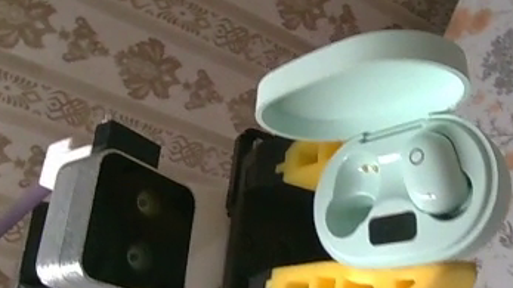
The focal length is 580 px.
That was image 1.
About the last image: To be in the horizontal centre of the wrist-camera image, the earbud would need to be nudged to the left.
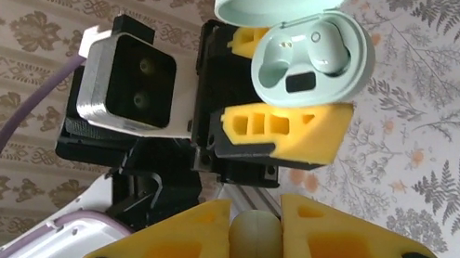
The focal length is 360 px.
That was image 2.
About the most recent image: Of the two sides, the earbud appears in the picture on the right.
